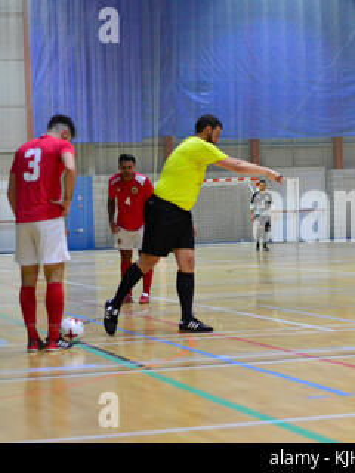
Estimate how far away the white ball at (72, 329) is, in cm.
1241.0
